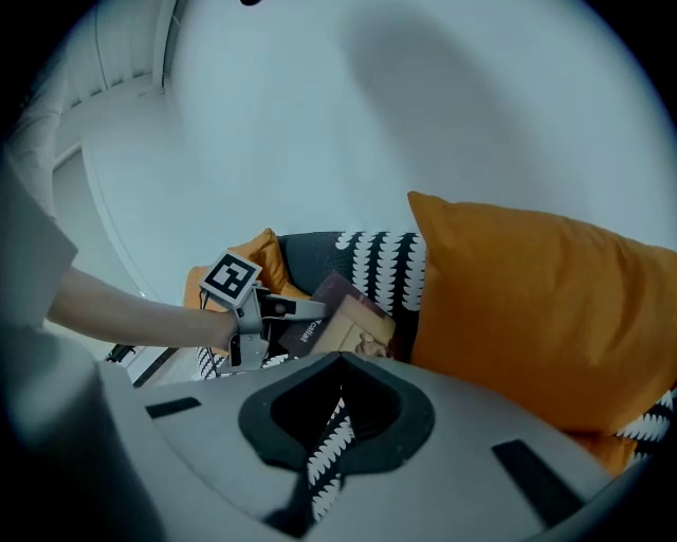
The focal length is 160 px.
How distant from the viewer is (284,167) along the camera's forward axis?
1.426 ft

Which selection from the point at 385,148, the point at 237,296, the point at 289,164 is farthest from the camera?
the point at 289,164

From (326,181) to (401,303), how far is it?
0.349 m

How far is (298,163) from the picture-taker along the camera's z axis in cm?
39.5

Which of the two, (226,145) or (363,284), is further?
(226,145)

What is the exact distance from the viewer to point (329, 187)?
38.7 cm

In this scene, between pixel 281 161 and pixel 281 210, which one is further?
pixel 281 210

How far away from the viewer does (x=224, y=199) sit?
2.607 feet

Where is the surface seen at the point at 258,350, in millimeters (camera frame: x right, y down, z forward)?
(-104, 102, 183)

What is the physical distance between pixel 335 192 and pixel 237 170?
0.567m

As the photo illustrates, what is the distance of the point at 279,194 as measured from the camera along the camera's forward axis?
513mm

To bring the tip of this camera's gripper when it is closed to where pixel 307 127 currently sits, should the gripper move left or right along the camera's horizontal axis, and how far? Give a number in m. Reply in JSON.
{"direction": "left", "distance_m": 0.071}

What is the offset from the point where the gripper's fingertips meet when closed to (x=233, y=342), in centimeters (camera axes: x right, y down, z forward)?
(-13.3, 4.0, 7.3)

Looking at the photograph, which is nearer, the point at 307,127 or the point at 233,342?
the point at 233,342

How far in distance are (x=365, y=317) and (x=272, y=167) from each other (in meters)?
0.543

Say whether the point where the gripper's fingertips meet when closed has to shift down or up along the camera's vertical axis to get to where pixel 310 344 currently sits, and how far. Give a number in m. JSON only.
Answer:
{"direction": "down", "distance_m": 0.059}

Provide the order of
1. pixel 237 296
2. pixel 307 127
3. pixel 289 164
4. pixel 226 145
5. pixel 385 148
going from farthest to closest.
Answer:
1. pixel 226 145
2. pixel 289 164
3. pixel 307 127
4. pixel 385 148
5. pixel 237 296

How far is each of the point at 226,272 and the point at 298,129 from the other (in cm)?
40.3

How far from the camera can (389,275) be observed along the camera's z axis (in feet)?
1.069

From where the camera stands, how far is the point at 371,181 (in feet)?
1.030

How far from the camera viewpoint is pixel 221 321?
0.186 meters

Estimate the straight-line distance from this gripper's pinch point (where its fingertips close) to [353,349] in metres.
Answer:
0.166

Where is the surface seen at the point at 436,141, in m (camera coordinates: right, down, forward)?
(0.164, -0.220, 0.199)

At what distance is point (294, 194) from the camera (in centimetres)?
47.4

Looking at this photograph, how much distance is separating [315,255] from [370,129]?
1.144 feet

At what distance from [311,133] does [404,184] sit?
10.39 inches

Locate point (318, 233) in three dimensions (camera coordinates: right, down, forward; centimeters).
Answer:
(-6.1, -11.9, 48.0)
